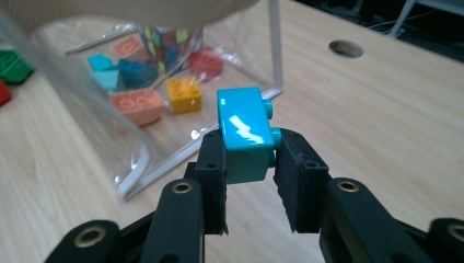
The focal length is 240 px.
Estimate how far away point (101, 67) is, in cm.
25.1
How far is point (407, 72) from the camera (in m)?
0.32
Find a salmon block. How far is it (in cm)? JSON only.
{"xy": [139, 104], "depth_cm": 23.1}
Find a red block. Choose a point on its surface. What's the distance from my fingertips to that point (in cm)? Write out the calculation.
Where the fingertips would meet: pixel (250, 149), depth ≈ 11.2 cm
Red block: pixel (205, 61), depth ≈ 28.8 cm
Ahead = object depth - fingertip depth = 28.8 - 11.2 = 17.6 cm
Right of the fingertips ≈ -4.1 cm
Down from the fingertips ≈ -9.3 cm
Total distance = √(ahead² + right² + down²) = √(17.6² + (-4.1)² + (-9.3)²) = 20.3 cm
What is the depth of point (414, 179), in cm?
21.0
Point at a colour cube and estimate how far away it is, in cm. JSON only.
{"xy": [164, 42], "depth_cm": 26.0}
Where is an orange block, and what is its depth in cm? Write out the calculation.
Location: (184, 94)
Edge pixels: (170, 97), (200, 91)
Span in the image = √((200 - 170)² + (97 - 91)²) = 31 px
True span ≈ 3.1 cm
Distance = focal length × true span / span in the image = 240 × 3.1 / 31 = 24.0 cm
